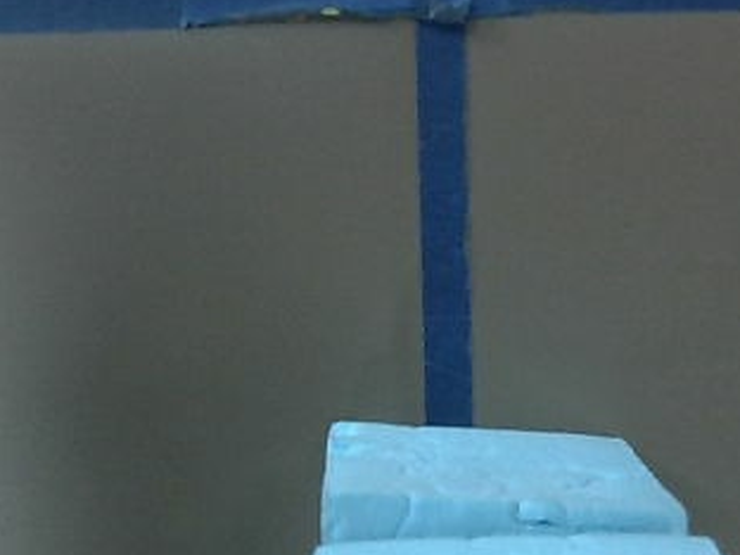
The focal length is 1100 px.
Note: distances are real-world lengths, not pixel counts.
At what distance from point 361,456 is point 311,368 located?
3.7 cm

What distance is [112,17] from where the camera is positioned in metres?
0.22

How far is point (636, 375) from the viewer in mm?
226

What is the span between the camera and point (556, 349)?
0.23 m

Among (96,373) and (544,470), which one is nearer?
(544,470)

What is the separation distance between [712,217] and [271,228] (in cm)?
9.0

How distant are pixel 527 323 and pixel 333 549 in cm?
8.5

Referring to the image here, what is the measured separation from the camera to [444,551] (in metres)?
0.15

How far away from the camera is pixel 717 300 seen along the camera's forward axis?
0.736 feet

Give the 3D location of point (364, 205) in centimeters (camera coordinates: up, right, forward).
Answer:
(1.4, -0.1, 22.5)

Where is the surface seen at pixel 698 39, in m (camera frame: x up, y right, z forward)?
(0.048, 0.066, 0.221)

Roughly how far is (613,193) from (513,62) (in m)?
0.03

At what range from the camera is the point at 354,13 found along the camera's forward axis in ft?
0.73

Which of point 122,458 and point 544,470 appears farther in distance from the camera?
point 122,458

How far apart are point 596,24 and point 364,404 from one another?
9.0 centimetres

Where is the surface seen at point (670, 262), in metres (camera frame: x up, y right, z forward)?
(0.003, 0.062, 0.224)

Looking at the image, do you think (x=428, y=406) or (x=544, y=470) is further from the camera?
(x=428, y=406)

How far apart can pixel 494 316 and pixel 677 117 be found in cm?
5.4

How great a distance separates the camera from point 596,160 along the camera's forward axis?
22.3 centimetres

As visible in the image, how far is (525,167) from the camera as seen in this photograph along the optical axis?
223mm

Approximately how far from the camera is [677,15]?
0.723 feet
